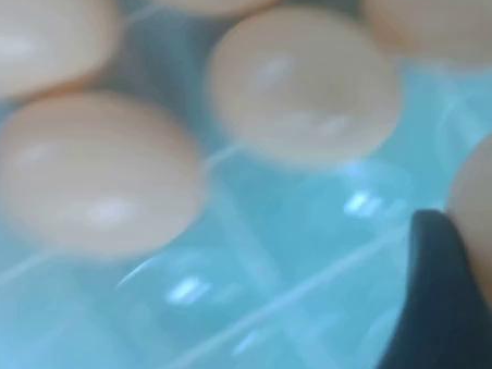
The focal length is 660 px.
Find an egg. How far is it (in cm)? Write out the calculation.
Location: (98, 175)
Edges: (89, 93), (103, 258)
Size in pixels = sqrt((103 - 89)^2 + (258 - 93)^2) = 166 px
Real size: about 4.1 cm
Distance = focal length * real size / size in pixels = 660 * 4.1 / 166 = 16.3 cm
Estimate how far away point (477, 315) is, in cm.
7.9
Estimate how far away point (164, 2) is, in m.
0.174
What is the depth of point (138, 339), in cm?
19.8
